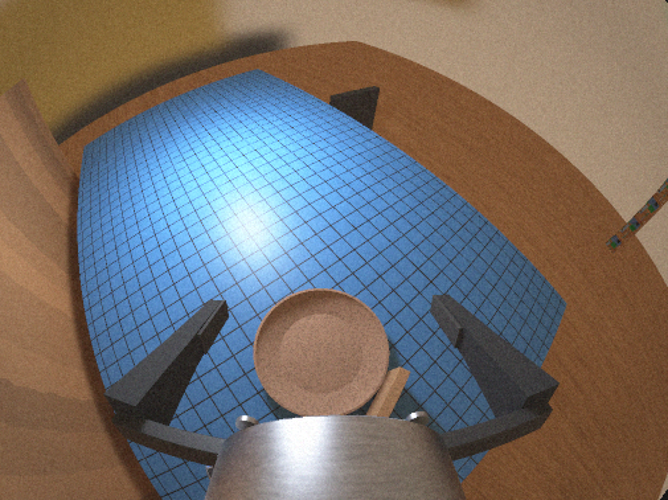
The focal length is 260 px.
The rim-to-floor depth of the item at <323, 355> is 0.8 inches.
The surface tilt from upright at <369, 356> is 66 deg.
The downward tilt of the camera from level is 57 deg.
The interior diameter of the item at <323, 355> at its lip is 8.1 inches.
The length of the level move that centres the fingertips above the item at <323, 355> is 1.1 inches.
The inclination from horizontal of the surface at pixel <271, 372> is 27 deg.
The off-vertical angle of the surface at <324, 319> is 88 deg.
